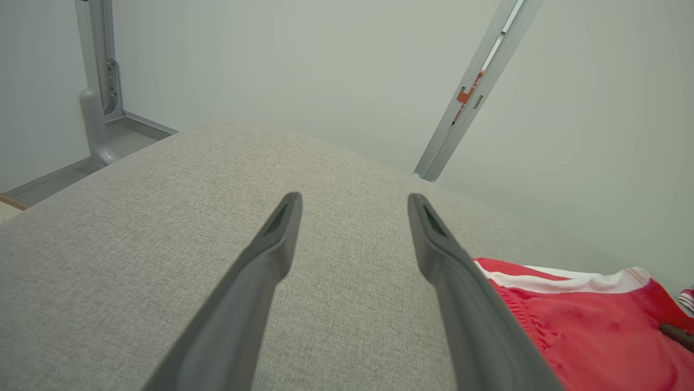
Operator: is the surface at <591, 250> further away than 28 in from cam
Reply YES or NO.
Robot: NO
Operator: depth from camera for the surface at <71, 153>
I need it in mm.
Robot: approx. 577 mm
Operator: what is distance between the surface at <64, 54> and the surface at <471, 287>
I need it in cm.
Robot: approx. 78.3 cm
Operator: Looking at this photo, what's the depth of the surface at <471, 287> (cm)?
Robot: approx. 6.7 cm
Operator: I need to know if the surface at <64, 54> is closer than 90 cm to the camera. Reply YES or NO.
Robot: YES
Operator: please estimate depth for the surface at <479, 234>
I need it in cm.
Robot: approx. 35.0 cm
